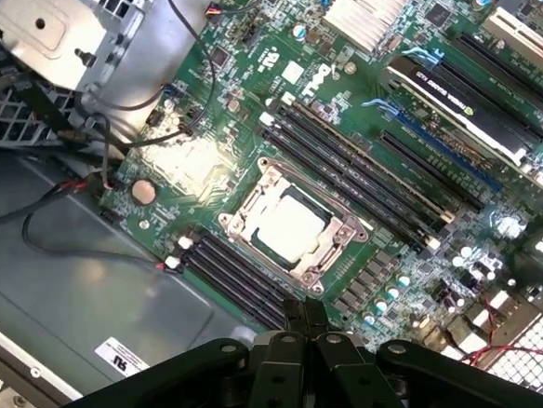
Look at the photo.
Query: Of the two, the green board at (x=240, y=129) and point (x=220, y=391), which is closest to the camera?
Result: Point (x=220, y=391)
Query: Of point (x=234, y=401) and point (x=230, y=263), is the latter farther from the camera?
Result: Yep
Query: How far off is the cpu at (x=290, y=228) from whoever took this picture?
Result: 0.281 metres
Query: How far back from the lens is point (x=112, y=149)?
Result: 0.323 metres
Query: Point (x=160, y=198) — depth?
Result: 0.305 metres
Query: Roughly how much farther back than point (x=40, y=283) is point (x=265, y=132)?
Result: 0.056 metres
